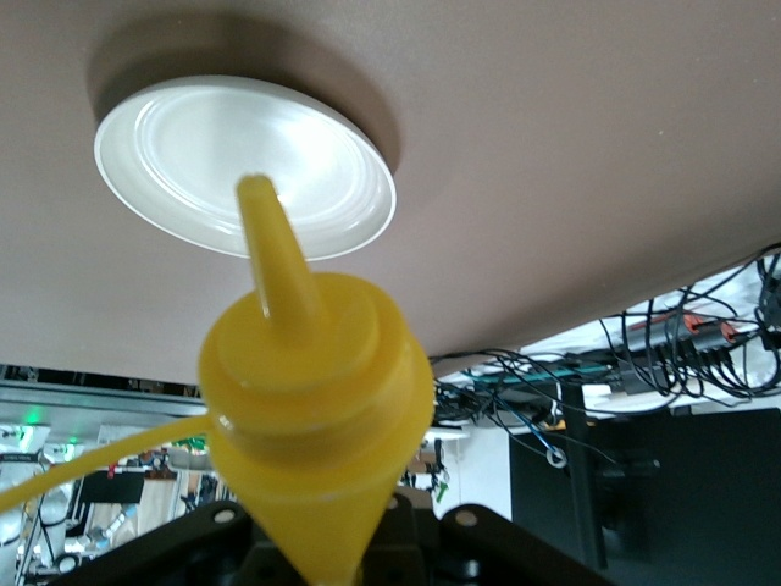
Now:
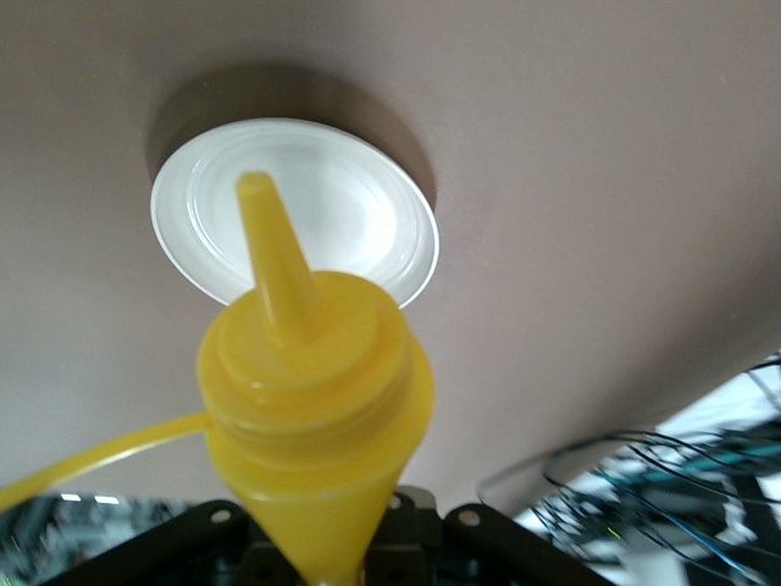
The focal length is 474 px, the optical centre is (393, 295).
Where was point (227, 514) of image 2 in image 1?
on the gripper
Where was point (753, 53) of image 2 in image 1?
[685, 114]
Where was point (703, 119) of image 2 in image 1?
[635, 152]
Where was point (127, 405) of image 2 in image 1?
[22, 303]
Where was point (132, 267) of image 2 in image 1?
[54, 184]
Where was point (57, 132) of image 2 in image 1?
out of view
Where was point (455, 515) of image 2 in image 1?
on the gripper
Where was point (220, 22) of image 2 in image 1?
out of view
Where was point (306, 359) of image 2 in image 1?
moved
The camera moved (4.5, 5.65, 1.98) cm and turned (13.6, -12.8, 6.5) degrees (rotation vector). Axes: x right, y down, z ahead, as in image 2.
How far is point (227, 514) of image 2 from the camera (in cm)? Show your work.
Match in image 1: it moves with the camera, so can't triangulate
Depth ≈ 11.1 cm
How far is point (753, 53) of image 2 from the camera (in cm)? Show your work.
Match in image 1: (685, 114)
Lens distortion: small
Corrected for the turn = (685, 114) rotated by (-13.6, 12.8, -6.5) degrees = (806, 174)
Parallax in y = 174 − 53 = 121 px
Pixels from centre = 174 − 295 = -121 px
Depth = (focal length × move down − pixels from centre × move ahead) ÷ parallax = (474 × 5.65 − (-121) × 1.98) ÷ 121 = (2678.1 − (-239.58)) ÷ 121 = 2917.68 ÷ 121 = 24.1 cm
